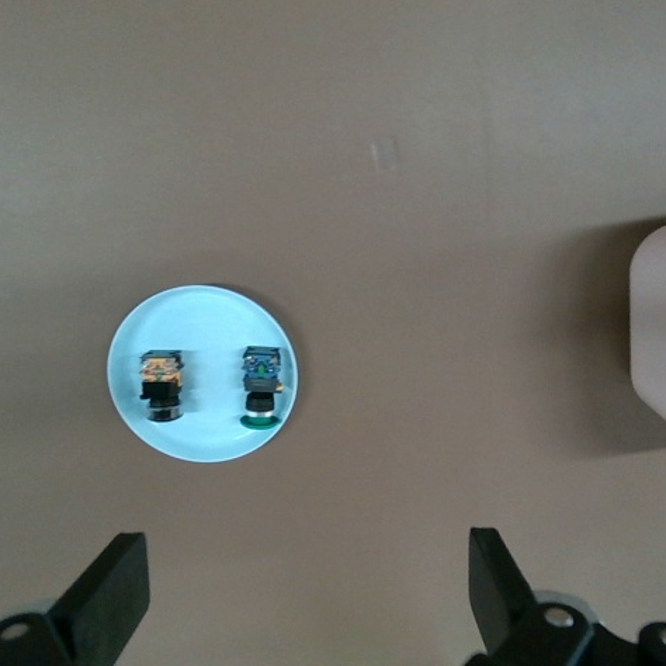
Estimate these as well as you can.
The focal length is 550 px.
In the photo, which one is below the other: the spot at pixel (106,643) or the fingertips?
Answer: the spot at pixel (106,643)
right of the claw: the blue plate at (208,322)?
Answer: nope
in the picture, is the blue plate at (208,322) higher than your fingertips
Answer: yep
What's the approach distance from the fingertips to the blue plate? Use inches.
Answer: about 15.0 inches
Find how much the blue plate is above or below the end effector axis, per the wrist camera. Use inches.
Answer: 1.6 inches up
